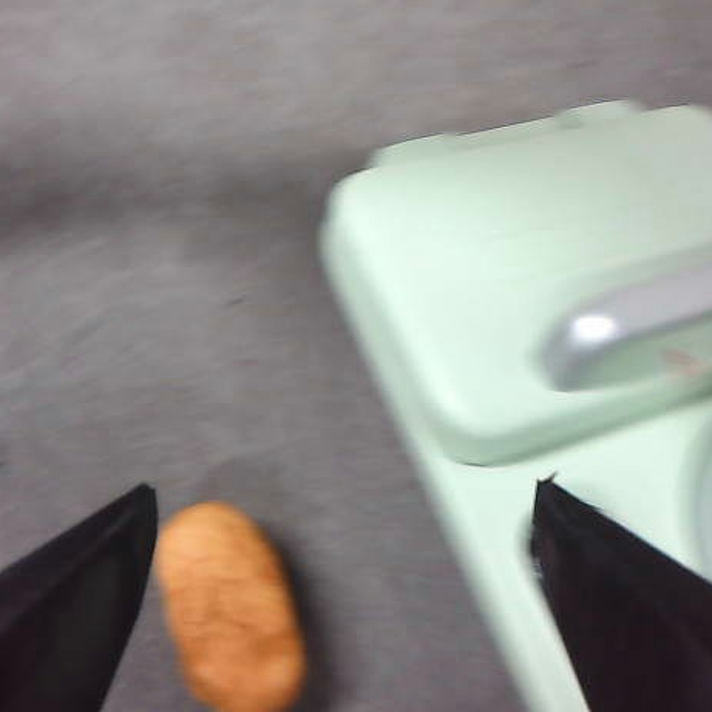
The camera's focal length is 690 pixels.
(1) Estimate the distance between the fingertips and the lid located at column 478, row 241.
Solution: 9.5 in.
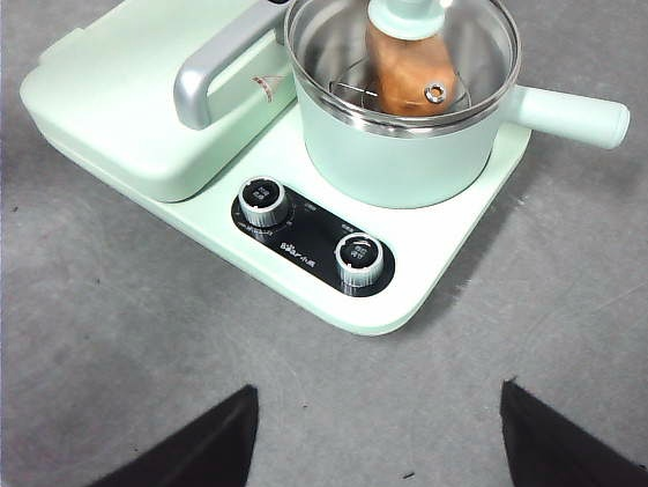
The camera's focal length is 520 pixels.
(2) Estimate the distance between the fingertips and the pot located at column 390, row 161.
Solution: 9.7 in.
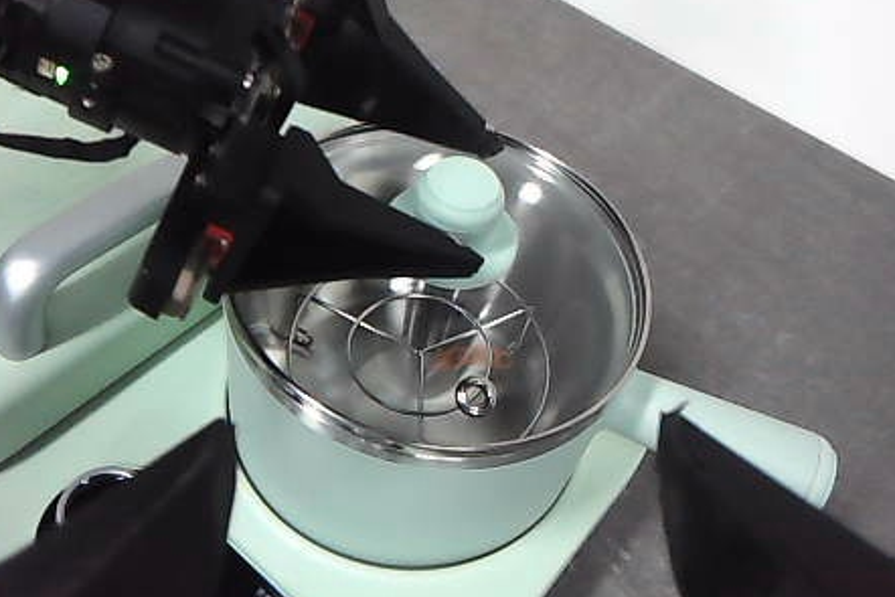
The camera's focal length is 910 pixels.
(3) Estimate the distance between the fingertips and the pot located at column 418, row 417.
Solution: 9.5 in.
